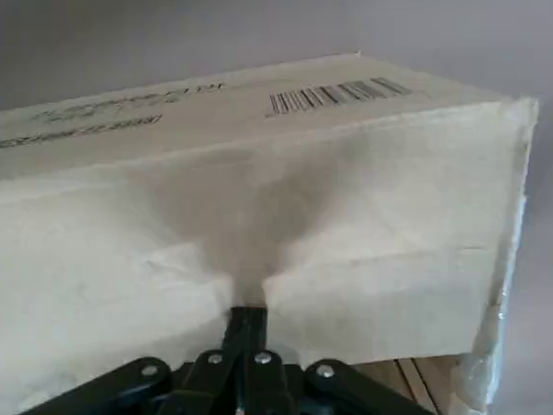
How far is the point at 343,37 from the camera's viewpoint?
29.1 centimetres

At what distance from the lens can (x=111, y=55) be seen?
0.286 m

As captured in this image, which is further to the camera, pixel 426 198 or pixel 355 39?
pixel 355 39

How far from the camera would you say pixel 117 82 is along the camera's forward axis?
0.964 ft

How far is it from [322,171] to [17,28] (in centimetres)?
28.1

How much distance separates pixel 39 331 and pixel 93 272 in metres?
0.039

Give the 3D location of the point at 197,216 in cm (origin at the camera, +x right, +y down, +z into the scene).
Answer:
(-2.7, 0.3, 13.0)

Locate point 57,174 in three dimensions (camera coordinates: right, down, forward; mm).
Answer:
(-72, -11, 122)

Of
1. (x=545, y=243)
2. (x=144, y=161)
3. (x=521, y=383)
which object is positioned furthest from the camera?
(x=521, y=383)

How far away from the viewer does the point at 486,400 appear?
0.174m

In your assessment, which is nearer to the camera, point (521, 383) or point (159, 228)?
point (159, 228)

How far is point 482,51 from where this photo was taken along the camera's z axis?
302mm

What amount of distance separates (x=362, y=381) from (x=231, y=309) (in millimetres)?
63

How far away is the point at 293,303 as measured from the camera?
15.0 centimetres

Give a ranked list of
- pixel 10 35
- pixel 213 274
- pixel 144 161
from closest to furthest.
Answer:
1. pixel 144 161
2. pixel 213 274
3. pixel 10 35

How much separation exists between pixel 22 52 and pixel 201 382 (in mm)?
300

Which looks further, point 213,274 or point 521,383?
point 521,383

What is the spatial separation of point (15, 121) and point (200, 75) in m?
0.132

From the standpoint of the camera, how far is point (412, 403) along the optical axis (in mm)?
90

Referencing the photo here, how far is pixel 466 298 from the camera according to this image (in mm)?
153

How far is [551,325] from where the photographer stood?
43.8cm

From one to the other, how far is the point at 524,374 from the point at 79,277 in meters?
0.537

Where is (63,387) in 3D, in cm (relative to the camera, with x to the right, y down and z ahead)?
(-9.3, 7.9, 16.3)
